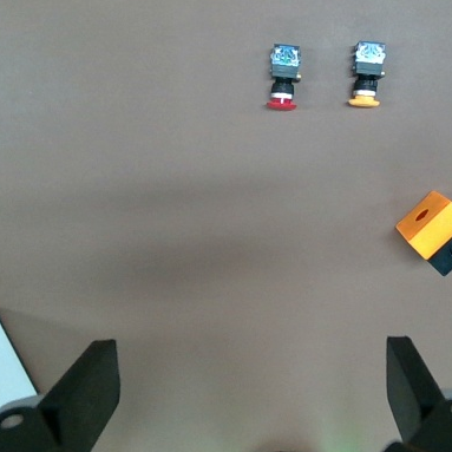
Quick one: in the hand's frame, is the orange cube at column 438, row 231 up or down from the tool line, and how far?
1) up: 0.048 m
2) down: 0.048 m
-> 2
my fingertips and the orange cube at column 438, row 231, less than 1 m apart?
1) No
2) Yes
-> 2
